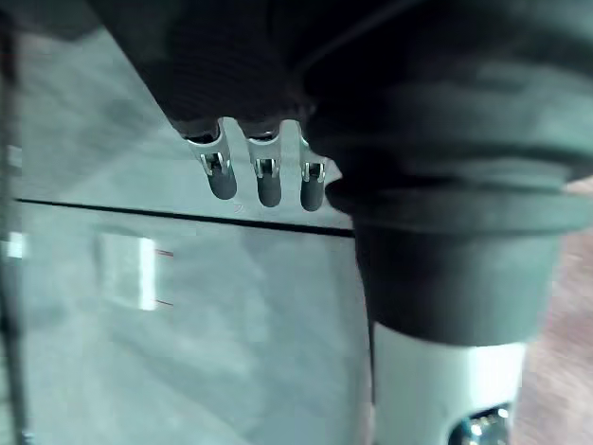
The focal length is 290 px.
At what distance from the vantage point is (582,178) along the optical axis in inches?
2.32

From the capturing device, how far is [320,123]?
0.217 feet

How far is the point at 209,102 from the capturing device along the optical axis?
8.5cm

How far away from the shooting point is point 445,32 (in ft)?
0.143

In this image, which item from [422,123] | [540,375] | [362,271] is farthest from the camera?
[540,375]

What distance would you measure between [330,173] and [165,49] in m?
0.122

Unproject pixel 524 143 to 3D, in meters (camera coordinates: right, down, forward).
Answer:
(0.039, -0.013, 0.048)

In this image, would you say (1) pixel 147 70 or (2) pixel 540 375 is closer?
(1) pixel 147 70

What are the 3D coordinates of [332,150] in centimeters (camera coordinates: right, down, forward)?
(0.9, -1.7, 6.8)

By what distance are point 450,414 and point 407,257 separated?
0.115 ft

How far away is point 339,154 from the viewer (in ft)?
0.222

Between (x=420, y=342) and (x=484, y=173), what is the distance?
0.120ft

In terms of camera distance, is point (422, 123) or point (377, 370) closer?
point (422, 123)

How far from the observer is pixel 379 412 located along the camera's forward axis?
0.075m

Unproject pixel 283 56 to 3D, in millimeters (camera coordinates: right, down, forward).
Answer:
(-3, -36, 64)

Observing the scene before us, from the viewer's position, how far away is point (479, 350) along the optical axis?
0.184 feet

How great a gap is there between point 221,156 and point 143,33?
0.274ft

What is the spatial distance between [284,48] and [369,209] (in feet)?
0.127

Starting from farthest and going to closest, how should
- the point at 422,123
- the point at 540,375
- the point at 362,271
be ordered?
1. the point at 540,375
2. the point at 362,271
3. the point at 422,123

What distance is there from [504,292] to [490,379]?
0.019m

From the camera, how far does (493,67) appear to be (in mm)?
45

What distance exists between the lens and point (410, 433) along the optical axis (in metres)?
0.067

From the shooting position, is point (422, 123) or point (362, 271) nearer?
point (422, 123)
